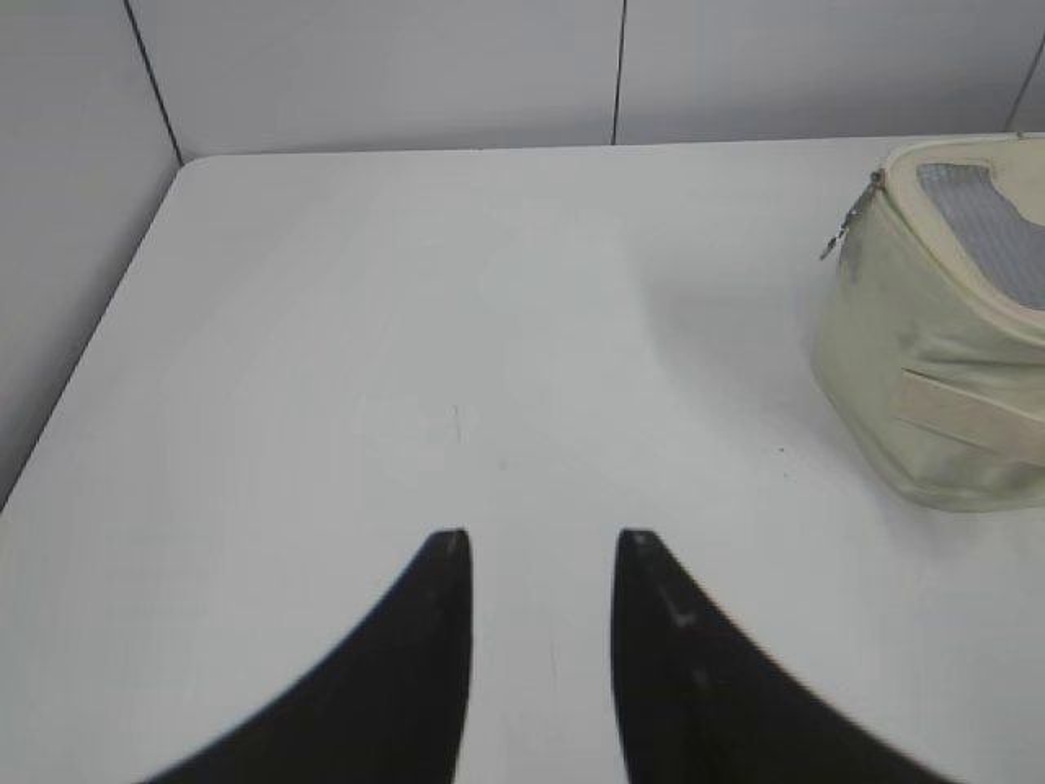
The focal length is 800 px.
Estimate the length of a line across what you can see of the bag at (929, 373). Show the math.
Actual size ≈ 19.0 cm
Opposite edges: (929, 144), (929, 505)
Size in pixels = 505 - 144 = 361 px
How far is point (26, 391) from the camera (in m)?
0.499
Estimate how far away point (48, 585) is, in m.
0.403
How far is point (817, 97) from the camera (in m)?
0.762
